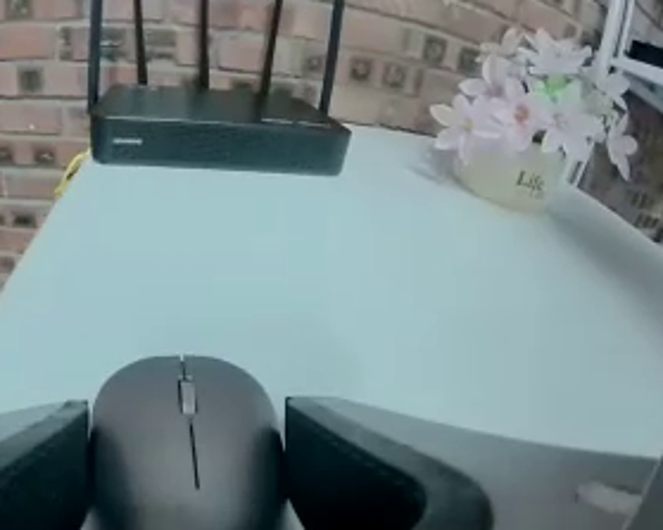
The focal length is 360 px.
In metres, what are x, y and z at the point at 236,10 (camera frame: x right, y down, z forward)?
(-0.109, -0.363, 0.431)

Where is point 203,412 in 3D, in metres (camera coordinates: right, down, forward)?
(-0.033, 0.043, 0.094)

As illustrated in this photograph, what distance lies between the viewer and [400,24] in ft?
1.752

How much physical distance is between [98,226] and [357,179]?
26.1cm

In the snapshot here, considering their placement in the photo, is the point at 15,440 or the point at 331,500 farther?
the point at 331,500

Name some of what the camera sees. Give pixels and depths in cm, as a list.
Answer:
- black mouse [181, 519]: 7.3 cm

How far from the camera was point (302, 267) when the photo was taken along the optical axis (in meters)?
0.222

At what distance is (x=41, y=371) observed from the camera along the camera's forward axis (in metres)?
0.107

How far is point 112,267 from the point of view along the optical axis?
0.168m

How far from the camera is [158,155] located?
27.3 cm

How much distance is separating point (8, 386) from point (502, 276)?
0.317 metres

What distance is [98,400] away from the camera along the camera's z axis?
0.089 m

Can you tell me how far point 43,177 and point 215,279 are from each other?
50.1 centimetres

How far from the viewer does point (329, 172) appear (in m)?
0.355

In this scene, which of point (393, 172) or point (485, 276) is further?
point (393, 172)

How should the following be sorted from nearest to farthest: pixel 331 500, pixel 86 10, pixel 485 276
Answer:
pixel 331 500, pixel 485 276, pixel 86 10

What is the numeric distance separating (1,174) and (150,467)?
2.065ft

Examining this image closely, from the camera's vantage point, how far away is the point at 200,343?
0.496ft
